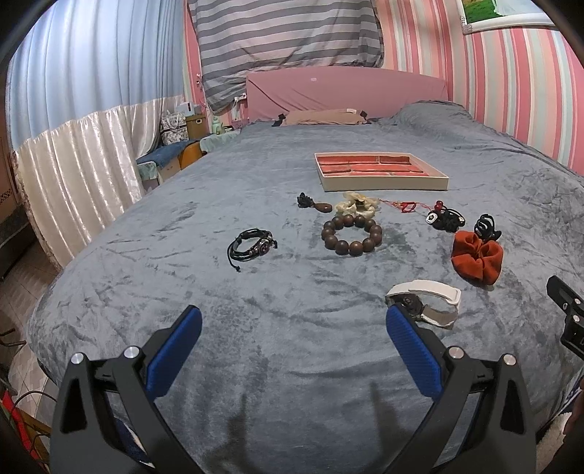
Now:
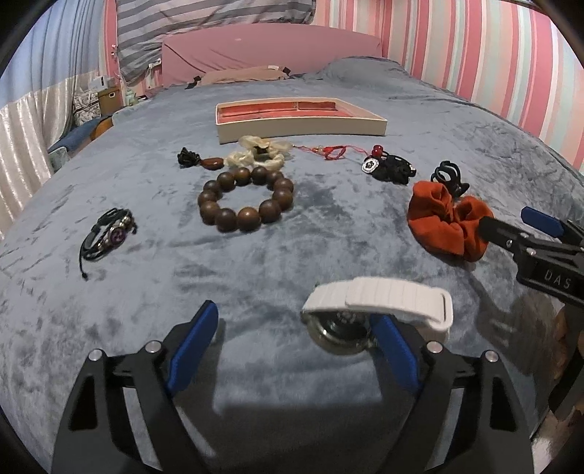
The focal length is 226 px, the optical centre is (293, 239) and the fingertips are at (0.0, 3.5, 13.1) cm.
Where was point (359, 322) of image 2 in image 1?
[414, 305]
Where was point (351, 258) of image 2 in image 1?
[413, 275]
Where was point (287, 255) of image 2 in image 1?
[378, 271]
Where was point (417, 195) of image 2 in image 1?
[456, 240]
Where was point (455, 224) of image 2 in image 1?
[479, 259]
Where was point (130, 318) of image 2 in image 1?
[283, 295]
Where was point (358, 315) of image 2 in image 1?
[414, 298]
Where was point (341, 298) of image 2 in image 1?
[406, 288]
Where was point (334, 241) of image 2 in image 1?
[404, 265]
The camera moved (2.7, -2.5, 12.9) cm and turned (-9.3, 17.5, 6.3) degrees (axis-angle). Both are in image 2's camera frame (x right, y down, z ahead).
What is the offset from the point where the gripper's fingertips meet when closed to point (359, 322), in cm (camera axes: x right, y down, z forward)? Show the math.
In image 1: (414, 305)
Lens distortion: too large to triangulate
Depth by eye ≈ 11.4 cm
Right of the camera ≈ 3.7 cm
Down from the camera ≈ 4.6 cm
From the fingertips = (right, down, depth) - fingertips = (3.7, 4.6, 11.4) - (0.0, 3.5, 13.1) = (3.7, 1.1, -1.7) cm
Would the fingertips close on that exact spot? maybe
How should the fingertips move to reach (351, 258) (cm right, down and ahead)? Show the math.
In image 1: (413, 275)
Lens distortion: too large to triangulate
Depth by eye ≈ 16.5 cm
Right of the camera ≈ 4.4 cm
Down from the camera ≈ 1.4 cm
From the fingertips = (right, down, depth) - fingertips = (4.4, 1.4, 16.5) - (0.0, 3.5, 13.1) = (4.4, -2.1, 3.4) cm
Would the fingertips close on that exact spot? no
